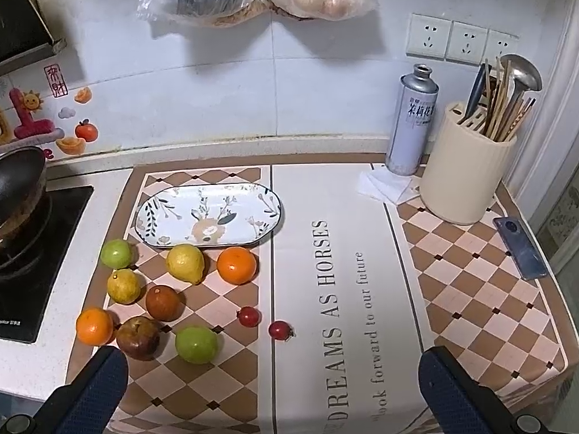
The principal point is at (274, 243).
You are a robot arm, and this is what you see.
Operator: Tell me the x, y and z of the yellow lemon as seen from the camera, in inches, with x right, y down, z forward.
Robot: -5.3, 0.9, 21.2
